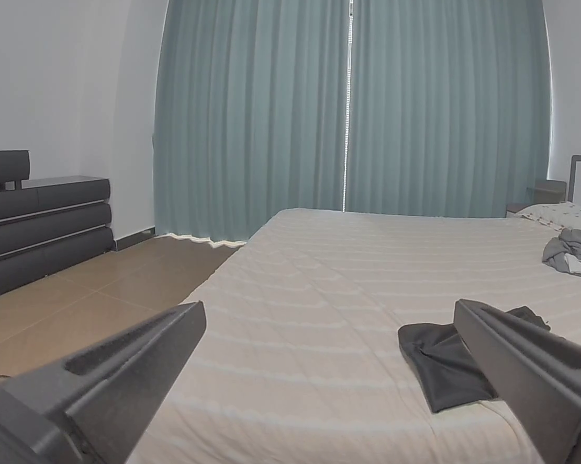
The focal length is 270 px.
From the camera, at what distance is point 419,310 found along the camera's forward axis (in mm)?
590

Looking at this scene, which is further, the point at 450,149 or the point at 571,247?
the point at 450,149

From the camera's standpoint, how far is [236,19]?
175.9 centimetres

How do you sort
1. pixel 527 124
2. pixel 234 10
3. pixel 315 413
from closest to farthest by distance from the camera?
pixel 315 413, pixel 527 124, pixel 234 10

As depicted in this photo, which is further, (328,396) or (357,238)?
(357,238)

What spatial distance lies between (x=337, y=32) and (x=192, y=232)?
6.526 ft

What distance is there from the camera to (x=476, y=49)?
4.686 feet

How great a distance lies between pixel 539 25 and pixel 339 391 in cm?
278.3

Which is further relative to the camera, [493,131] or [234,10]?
[234,10]

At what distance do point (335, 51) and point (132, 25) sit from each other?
1.606 m

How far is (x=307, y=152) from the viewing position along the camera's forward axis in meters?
1.928

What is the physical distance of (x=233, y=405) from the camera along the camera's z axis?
1.198 ft

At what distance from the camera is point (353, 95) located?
174.3 cm

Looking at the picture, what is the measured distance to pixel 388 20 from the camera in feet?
4.985

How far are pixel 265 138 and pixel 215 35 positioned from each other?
99.2cm

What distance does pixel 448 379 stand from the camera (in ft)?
1.190

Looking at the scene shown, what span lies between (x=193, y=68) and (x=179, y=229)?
137.3cm

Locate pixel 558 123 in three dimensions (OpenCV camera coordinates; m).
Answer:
(2.037, -0.736, 1.351)

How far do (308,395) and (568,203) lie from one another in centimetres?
208.9

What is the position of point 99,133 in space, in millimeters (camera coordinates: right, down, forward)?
(-1456, -663, 1750)

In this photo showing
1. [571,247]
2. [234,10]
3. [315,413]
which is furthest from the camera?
[234,10]

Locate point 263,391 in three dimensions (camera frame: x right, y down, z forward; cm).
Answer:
(-4.5, 24.0, 39.1)

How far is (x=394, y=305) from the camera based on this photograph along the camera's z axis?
617 mm
